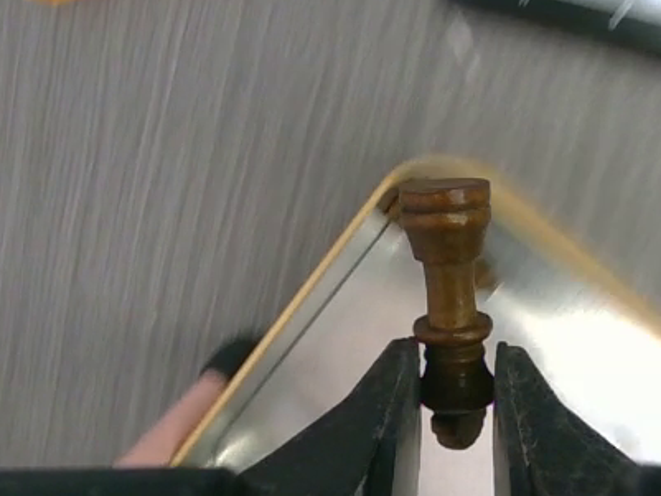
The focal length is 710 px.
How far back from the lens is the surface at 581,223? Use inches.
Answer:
approx. 10.1in
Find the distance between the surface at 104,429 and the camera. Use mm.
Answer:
approx. 343mm
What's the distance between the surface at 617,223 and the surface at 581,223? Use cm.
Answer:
approx. 1.3cm
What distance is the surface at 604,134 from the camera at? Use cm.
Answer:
approx. 24.9cm
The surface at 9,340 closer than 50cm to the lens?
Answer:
yes
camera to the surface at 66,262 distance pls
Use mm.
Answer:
approx. 340mm
